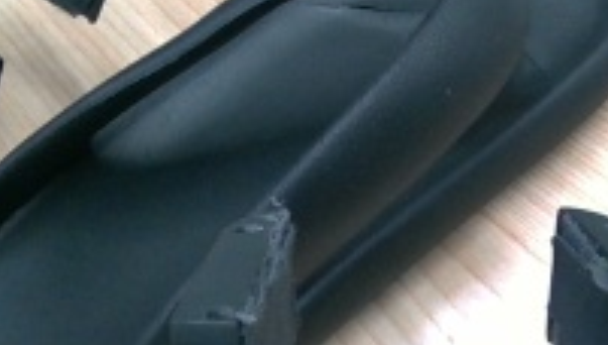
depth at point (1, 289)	18.2 cm
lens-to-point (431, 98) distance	14.2 cm
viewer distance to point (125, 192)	19.0 cm
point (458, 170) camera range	16.3 cm
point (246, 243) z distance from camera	9.0 cm
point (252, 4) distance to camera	16.8 cm
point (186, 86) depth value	20.4 cm
